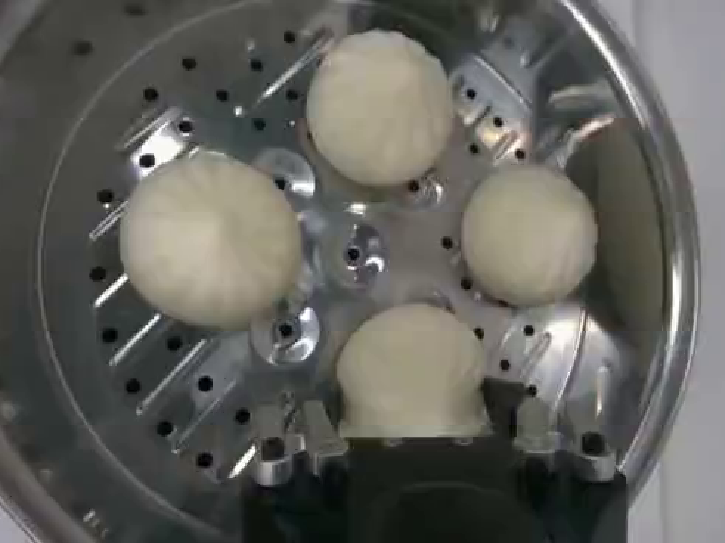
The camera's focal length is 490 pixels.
- How far off is the steamer seen at 6,340 from pixel 400,230? Report lengths in mm. A rough figure will do.
- 176 mm
- Estimate depth: the steamer seen at 6,340. Report lengths in mm. A rough figure will do.
- 186 mm
- Would you say pixel 108,105 lies more than 550 mm from where the camera is?
- no
